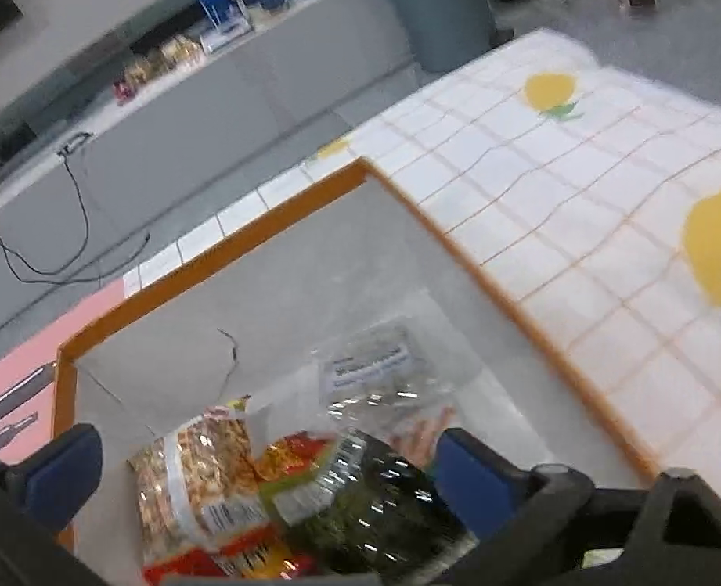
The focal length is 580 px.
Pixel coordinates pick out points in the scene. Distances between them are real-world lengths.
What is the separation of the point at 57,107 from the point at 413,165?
1.434 meters

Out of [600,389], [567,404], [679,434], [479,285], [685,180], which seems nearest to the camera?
[567,404]

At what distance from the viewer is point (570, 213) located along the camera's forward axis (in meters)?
0.379

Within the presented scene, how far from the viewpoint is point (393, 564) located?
0.230m

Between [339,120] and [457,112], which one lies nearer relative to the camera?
[457,112]

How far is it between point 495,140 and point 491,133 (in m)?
0.013

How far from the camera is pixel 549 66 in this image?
1.711ft

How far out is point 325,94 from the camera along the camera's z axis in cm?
153.4

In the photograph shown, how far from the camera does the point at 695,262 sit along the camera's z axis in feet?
1.017

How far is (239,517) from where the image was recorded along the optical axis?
0.833 feet

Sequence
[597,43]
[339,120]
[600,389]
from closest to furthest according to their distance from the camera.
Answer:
[600,389] → [597,43] → [339,120]

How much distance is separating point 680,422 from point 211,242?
0.425 m

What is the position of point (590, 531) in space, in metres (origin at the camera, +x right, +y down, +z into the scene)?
(0.039, 0.039, 0.086)

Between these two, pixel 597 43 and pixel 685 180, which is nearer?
pixel 685 180

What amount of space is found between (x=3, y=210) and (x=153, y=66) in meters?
0.579

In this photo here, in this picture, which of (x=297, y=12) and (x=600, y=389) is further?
(x=297, y=12)

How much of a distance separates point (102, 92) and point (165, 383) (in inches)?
59.88

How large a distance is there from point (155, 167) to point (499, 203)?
124.5 centimetres

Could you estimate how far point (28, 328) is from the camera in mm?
1437

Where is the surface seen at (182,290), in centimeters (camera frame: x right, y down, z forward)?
(-9.8, -0.1, 31.5)

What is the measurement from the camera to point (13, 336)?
1.444m

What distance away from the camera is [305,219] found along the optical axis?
0.317 meters

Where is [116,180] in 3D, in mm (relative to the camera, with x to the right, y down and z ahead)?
(-634, -299, 1427)
